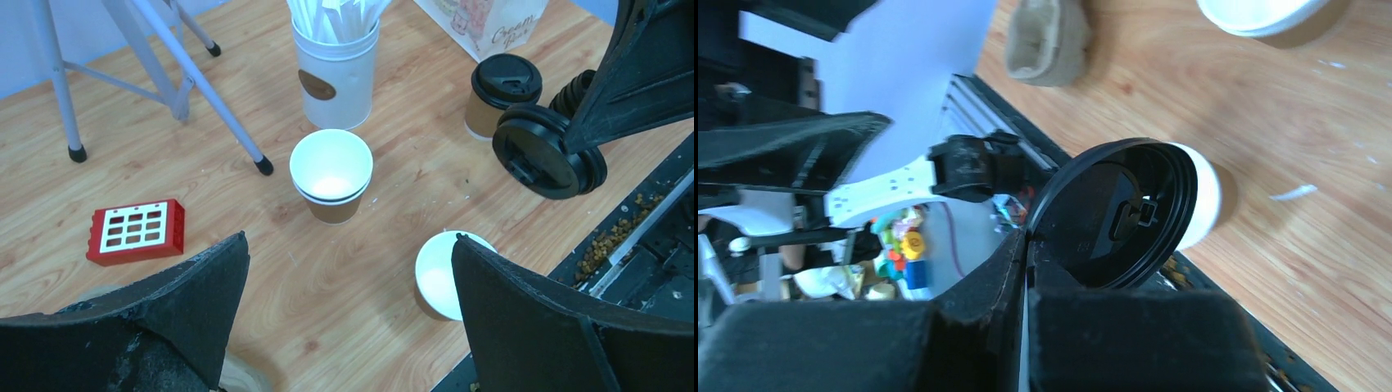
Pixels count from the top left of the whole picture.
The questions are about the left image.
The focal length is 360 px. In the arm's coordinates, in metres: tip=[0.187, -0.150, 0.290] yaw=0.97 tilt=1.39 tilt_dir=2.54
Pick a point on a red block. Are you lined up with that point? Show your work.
Red block: at (136, 231)
Going straight down, the gripper lands at: (351, 334)
Gap right in the image ≈ -0.255 m
Gap up in the image ≈ 0.108 m
Image right, in the arm's axes = (cos(yaw), sin(yaw)) = (cos(0.97), sin(0.97)) = (0.565, 0.825)
Image up, in the arm's axes = (-sin(yaw), cos(yaw)) = (-0.825, 0.565)
Move = gap right × image right + gap up × image up = -0.255 × (0.565, 0.825) + 0.108 × (-0.825, 0.565) = (-0.233, -0.149) m
Goal = tip + move = (0.187, -0.150) + (-0.233, -0.149) = (-0.046, -0.299) m
Length of the move = √((-0.233)² + (-0.149)²) = 0.277 m
Lined up (within 0.02 m)? 0.277 ≥ 0.02, so no
